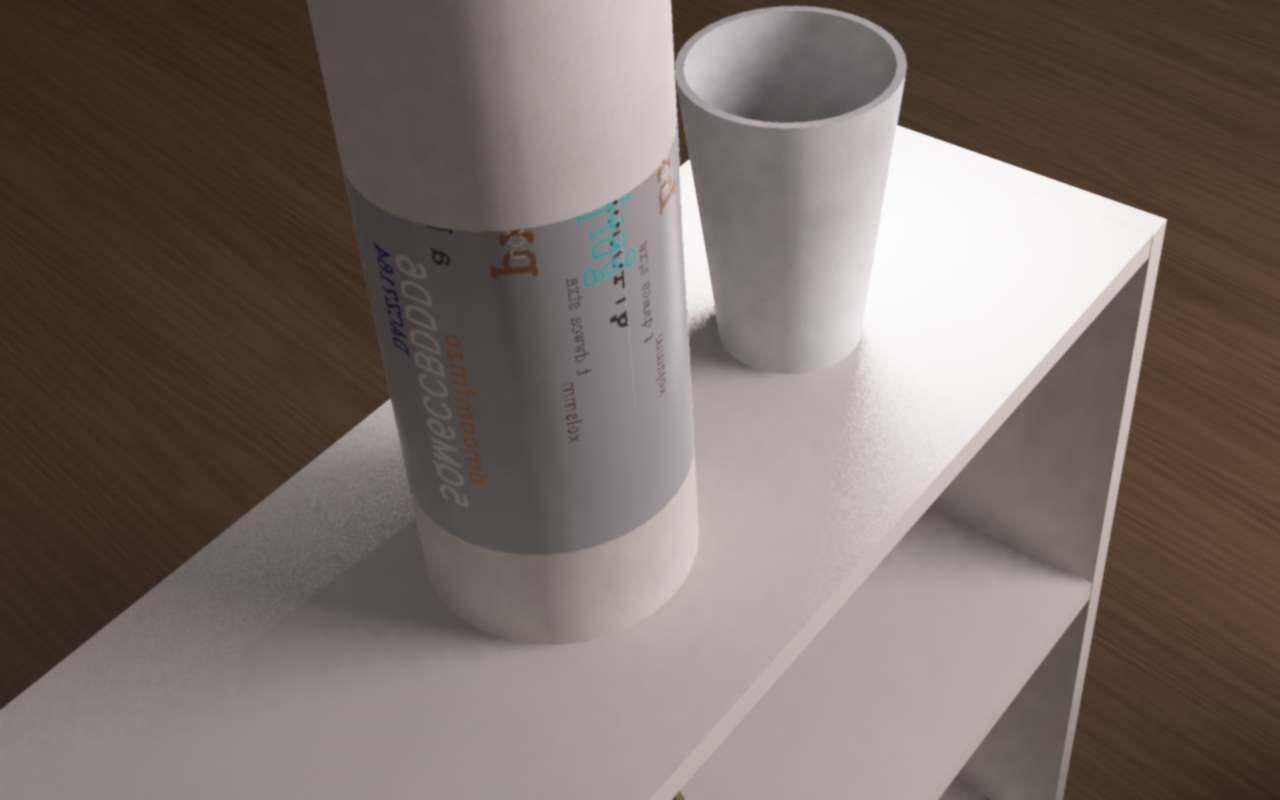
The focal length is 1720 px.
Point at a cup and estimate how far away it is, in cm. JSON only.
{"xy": [790, 178], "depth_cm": 53.8}
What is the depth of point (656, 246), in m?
0.445
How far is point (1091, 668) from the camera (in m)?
1.007
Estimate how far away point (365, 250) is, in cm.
44.8
